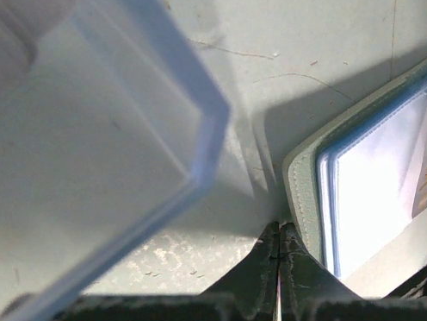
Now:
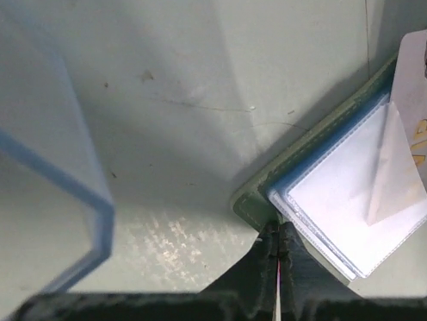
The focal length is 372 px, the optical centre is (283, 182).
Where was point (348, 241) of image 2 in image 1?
[359, 212]
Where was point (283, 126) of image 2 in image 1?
[304, 80]
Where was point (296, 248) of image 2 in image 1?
on the gripper
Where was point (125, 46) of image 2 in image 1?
out of view
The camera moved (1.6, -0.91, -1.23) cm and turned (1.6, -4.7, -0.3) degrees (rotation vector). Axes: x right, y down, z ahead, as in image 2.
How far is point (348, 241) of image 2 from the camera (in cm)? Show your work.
Match in image 1: (359, 212)
Lens distortion: small
With the camera's turn undone = (359, 212) rotated by (-1.6, 4.7, 0.3) degrees = (391, 224)
Shift in x = 391 - 348 = 43 px
Pixels from centre = 391 - 283 = 108 px
Depth = (focal length × move right - pixels from centre × move ahead) / shift = (372 × 1.6 - 108 × (-1.23)) / 43 = (595.2 - (-132.84)) / 43 = 728.04 / 43 = 16.9 cm
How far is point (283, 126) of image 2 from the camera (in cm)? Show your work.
Match in image 1: (304, 80)
Lens distortion: small
With the camera's turn undone = (304, 80) rotated by (-1.6, 4.7, 0.3) degrees = (335, 91)
Shift in x = 335 - 283 = 52 px
Pixels from centre = 335 - 283 = 52 px
Depth = (focal length × move right - pixels from centre × move ahead) / shift = (372 × 1.6 - 52 × (-1.23)) / 52 = (595.2 - (-63.96)) / 52 = 659.16 / 52 = 12.7 cm
